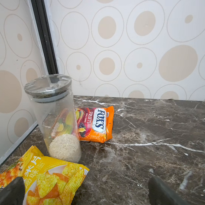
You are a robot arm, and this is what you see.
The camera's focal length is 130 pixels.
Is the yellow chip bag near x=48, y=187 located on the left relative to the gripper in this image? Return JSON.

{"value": true}

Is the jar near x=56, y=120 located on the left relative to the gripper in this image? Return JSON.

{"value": true}

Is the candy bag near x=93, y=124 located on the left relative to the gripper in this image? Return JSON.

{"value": false}

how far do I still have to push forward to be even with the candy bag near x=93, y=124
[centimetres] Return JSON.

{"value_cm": 19}

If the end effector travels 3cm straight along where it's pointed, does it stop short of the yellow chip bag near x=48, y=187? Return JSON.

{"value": true}

